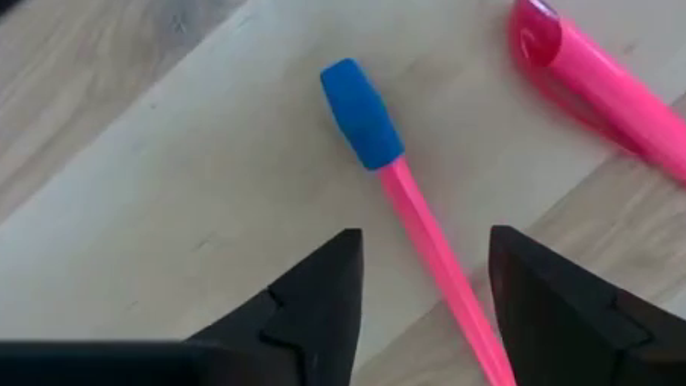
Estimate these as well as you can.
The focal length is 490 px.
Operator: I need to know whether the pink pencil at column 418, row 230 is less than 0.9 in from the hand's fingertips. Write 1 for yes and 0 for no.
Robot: 1
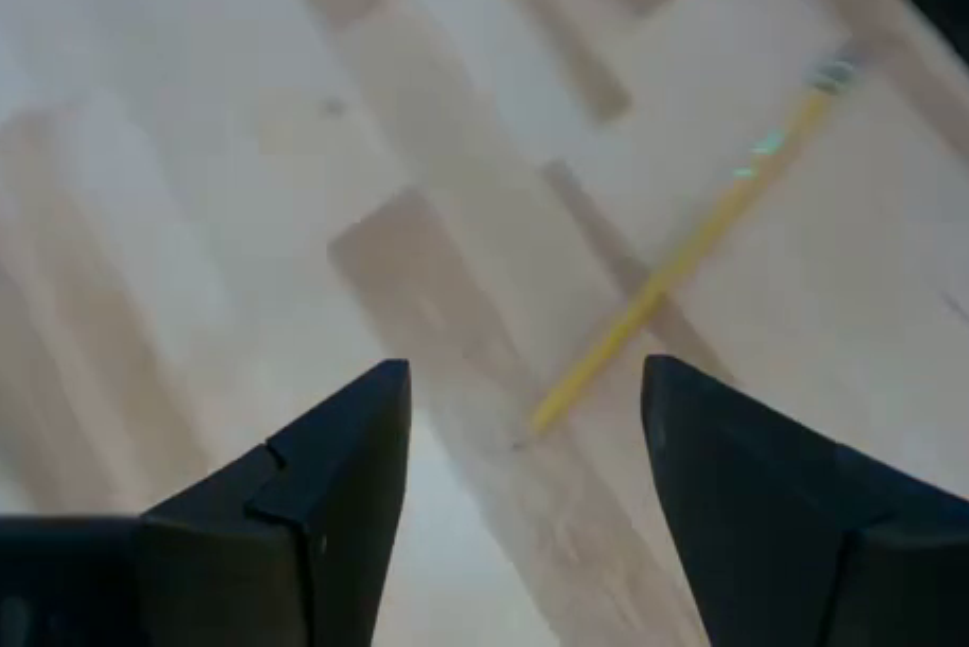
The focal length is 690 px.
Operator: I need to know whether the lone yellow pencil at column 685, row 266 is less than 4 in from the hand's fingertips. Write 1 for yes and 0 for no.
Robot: 0
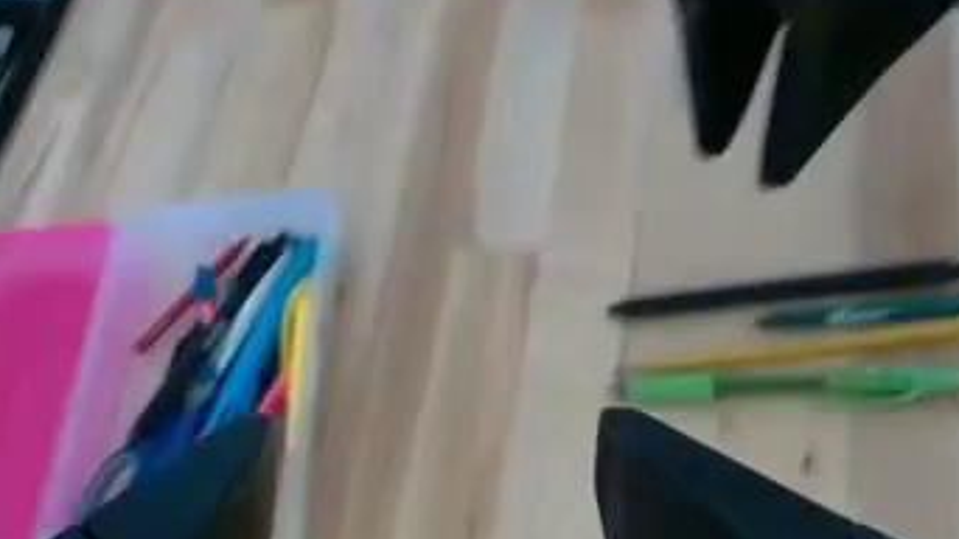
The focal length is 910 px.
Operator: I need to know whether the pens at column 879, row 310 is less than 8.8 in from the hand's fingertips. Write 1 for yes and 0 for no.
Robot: 0
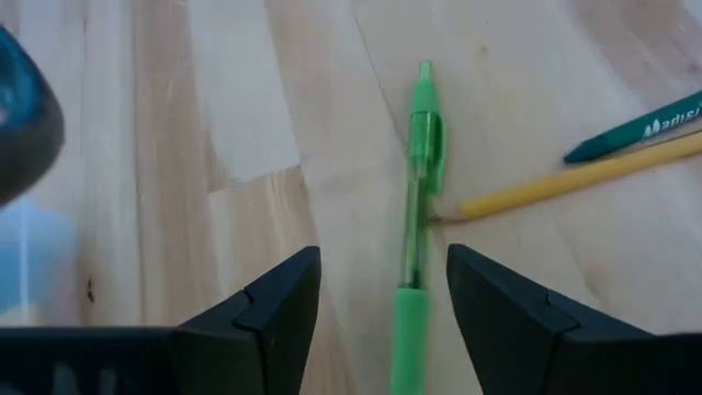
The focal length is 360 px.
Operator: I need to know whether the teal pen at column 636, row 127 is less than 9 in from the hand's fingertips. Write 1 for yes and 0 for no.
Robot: 1
